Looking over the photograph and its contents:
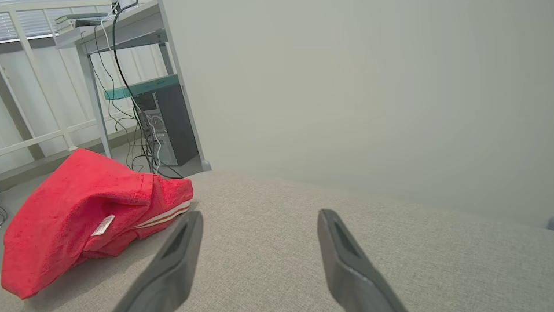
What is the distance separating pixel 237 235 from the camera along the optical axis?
0.325 m

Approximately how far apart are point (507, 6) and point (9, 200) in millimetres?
2506

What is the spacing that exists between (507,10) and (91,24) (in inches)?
58.08

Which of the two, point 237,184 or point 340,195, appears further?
point 237,184

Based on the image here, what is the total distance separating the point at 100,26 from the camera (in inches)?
44.61

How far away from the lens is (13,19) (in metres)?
1.886

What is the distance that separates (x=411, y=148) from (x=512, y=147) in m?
0.159

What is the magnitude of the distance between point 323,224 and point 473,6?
53.8cm

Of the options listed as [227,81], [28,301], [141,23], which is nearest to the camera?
[28,301]

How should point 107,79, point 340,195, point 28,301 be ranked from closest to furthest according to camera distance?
1. point 28,301
2. point 340,195
3. point 107,79

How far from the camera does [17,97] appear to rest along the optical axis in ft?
6.386

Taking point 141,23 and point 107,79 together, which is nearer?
point 141,23

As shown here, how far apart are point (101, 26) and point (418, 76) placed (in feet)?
3.785

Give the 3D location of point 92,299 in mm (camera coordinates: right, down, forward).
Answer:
(-186, 144, 259)

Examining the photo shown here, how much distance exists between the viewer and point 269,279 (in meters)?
0.251

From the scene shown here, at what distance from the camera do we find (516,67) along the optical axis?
0.471 meters

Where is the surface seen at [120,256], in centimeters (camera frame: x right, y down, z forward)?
(-18.8, 12.0, 31.9)

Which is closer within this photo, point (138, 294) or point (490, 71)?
point (138, 294)

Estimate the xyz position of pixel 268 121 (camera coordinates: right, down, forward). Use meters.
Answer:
(-0.024, -0.091, 0.791)

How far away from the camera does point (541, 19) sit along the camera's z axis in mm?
438

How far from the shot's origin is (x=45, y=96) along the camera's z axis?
2.076 meters

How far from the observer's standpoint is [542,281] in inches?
8.65

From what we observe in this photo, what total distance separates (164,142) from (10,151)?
1.302 metres
